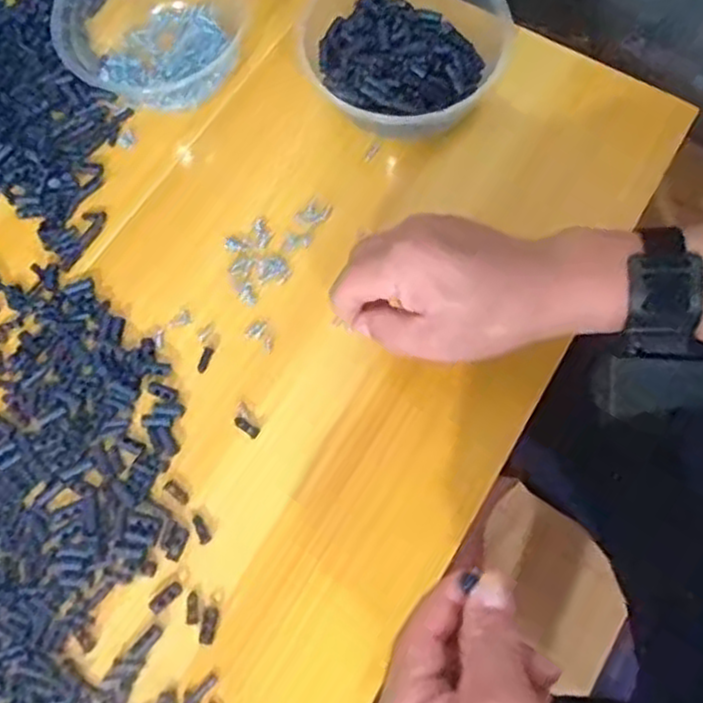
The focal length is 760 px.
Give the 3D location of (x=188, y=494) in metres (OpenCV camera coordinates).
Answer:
(-0.095, 0.083, 0.463)

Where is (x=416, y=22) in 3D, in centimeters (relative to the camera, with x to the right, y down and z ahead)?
(4.6, -23.1, 51.0)

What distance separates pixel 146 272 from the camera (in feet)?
1.64

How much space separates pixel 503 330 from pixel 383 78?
209 mm

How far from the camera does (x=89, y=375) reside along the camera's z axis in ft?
1.58

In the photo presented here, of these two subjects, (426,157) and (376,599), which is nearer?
(376,599)

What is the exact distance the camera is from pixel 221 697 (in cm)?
43.4

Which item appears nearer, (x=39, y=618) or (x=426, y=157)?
(x=39, y=618)

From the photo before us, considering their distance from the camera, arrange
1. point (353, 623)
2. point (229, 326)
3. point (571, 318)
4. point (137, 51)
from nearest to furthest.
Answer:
point (571, 318)
point (353, 623)
point (229, 326)
point (137, 51)

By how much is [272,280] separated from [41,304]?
150 millimetres

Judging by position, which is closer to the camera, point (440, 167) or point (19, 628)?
point (19, 628)

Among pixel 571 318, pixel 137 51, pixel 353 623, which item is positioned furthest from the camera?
pixel 137 51

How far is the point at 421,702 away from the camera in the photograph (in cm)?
31.6

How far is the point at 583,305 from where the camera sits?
37.9cm

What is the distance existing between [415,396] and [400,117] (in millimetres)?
177

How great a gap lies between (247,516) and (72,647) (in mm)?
114

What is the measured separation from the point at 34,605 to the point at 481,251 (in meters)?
0.32

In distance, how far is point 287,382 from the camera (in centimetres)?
47.5

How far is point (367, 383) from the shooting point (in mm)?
470

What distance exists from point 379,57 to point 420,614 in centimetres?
34.7

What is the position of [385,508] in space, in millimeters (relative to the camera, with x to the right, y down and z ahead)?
(20, 91, 458)

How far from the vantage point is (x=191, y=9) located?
1.766ft

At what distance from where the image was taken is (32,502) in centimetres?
46.5
